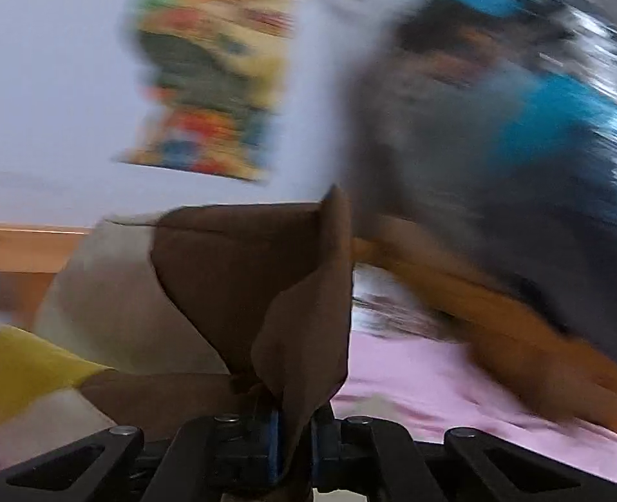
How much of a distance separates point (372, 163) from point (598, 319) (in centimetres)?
54.1

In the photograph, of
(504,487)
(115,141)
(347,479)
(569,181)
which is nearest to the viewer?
(504,487)

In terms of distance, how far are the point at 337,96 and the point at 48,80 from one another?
483 millimetres

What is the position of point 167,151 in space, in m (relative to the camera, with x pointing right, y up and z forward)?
(-0.202, 0.146, 0.666)

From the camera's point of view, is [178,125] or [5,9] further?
[178,125]

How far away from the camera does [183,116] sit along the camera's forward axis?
2.198ft

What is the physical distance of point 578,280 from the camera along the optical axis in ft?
1.50

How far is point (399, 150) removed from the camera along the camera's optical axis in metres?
0.69

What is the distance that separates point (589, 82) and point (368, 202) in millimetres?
485

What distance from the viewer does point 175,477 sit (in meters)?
0.07

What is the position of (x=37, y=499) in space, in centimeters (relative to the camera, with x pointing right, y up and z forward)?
(-4.3, -3.9, 6.1)

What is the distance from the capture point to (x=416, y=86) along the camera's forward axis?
65.0 cm

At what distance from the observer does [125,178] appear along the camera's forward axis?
2.090 feet

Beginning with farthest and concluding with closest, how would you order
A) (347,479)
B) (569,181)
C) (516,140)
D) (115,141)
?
(115,141)
(516,140)
(569,181)
(347,479)

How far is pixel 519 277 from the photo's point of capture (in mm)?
532

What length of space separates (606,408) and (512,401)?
0.432 ft

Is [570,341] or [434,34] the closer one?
[570,341]

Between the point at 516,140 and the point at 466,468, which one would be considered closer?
the point at 466,468

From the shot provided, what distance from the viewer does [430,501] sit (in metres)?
0.07

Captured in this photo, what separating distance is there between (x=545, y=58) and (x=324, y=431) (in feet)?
1.97

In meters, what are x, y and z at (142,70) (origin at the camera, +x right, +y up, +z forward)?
(-0.231, 0.257, 0.619)

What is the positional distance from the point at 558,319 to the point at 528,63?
0.32 metres

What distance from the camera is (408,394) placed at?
520 mm
